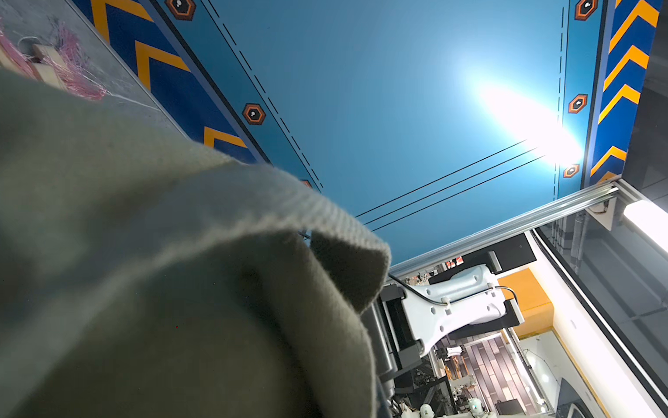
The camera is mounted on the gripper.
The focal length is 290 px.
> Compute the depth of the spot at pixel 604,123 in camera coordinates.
Approximately 666 mm.
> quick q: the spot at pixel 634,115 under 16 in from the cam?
No.
